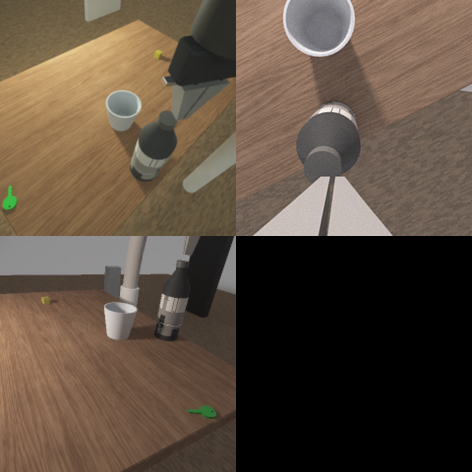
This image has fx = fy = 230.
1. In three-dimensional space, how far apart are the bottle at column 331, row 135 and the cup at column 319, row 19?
~214 mm
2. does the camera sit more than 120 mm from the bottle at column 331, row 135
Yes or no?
yes
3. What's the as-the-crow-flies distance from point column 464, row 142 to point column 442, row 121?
~157 mm
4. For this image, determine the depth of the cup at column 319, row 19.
~348 mm
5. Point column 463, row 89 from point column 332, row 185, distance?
~752 mm
